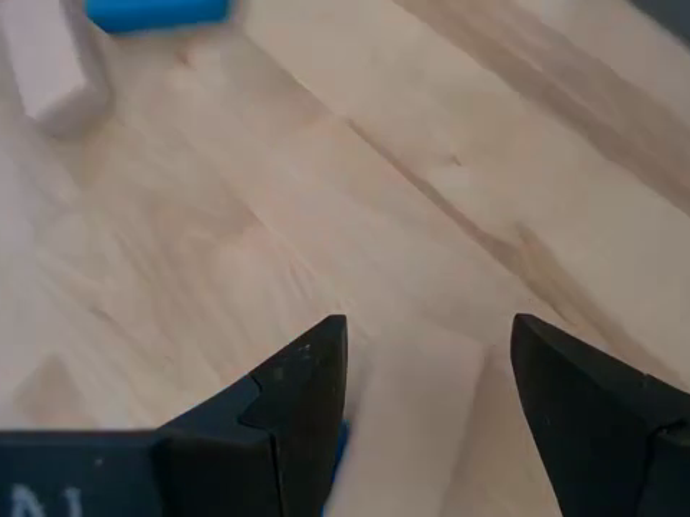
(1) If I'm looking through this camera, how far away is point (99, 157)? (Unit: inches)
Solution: Approx. 7.8 in.
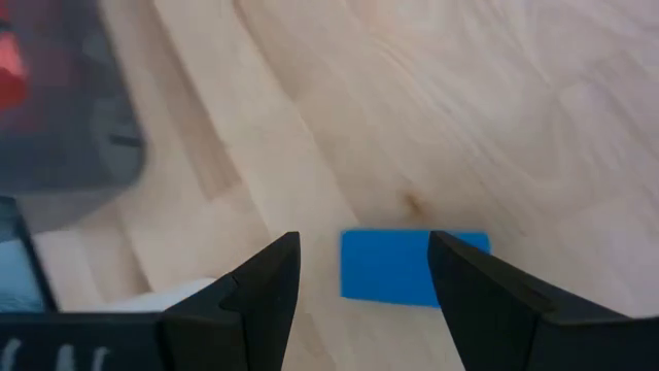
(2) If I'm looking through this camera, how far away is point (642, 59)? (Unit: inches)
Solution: Approx. 4.6 in.
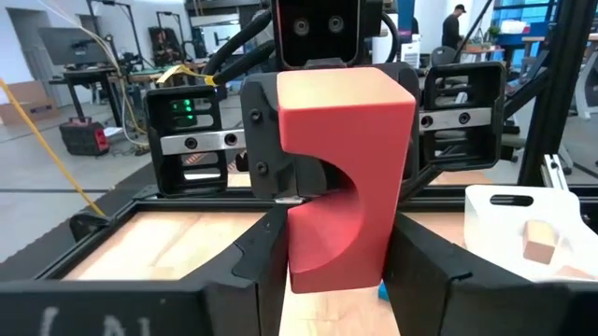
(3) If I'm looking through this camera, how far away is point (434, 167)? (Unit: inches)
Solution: Approx. 6.5 in.
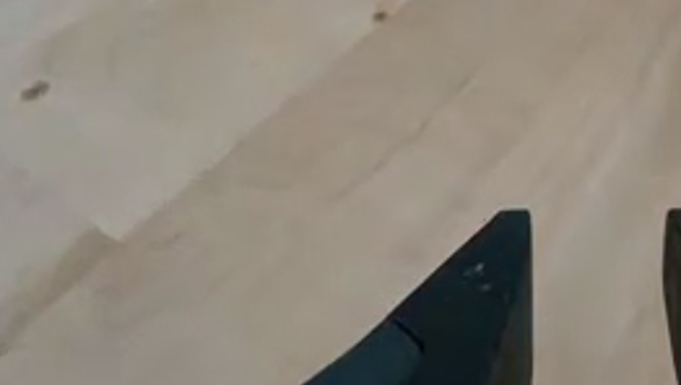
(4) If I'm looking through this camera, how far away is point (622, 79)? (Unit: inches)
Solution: Approx. 8.8 in.
